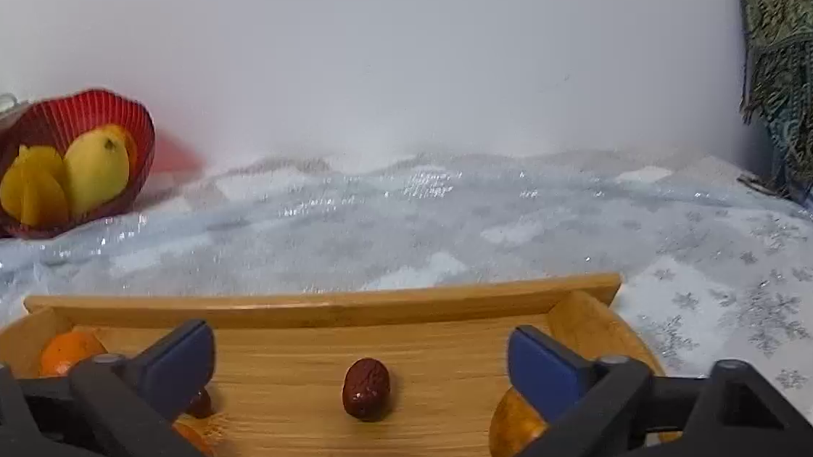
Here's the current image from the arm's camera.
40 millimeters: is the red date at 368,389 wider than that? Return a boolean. false
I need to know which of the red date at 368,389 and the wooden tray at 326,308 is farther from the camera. the wooden tray
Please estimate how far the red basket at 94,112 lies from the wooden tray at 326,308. 455 millimeters
